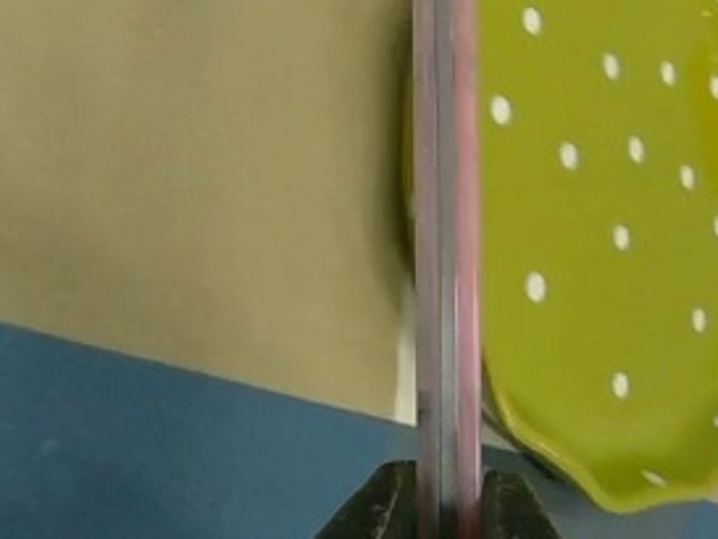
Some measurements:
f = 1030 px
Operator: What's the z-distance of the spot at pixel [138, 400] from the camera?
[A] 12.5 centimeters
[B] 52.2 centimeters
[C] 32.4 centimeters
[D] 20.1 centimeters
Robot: [D] 20.1 centimeters
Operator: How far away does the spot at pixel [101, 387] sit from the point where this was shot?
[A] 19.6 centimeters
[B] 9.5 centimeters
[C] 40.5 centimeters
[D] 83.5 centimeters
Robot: [A] 19.6 centimeters
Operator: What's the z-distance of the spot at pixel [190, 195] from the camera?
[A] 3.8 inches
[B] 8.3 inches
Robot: [B] 8.3 inches
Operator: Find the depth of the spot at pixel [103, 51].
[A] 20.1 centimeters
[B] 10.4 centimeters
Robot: [A] 20.1 centimeters
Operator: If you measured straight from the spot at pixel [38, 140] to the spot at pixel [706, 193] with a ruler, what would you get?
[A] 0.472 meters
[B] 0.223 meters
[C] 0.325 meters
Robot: [B] 0.223 meters
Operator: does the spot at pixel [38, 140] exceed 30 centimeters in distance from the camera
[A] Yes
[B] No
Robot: [B] No
